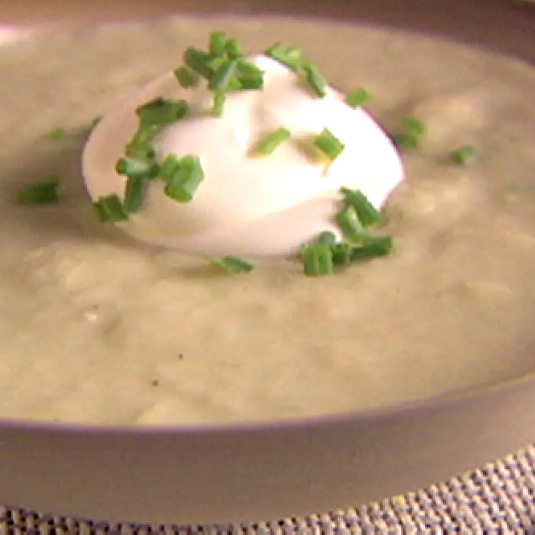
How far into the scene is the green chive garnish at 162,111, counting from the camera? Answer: ~31.2 centimetres
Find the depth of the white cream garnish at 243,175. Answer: ~30.6 centimetres
